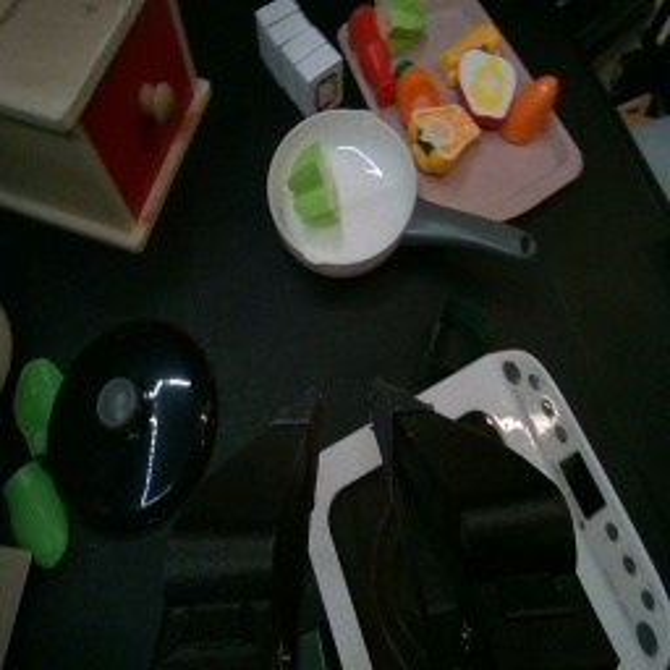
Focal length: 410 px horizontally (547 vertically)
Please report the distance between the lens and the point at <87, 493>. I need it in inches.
Approx. 10.4 inches
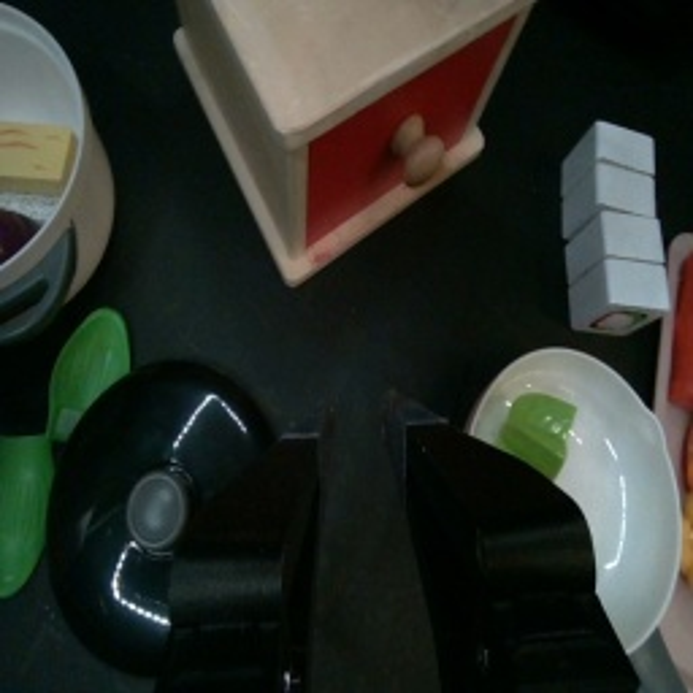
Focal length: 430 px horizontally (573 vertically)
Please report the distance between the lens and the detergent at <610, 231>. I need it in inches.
Approx. 9.9 inches
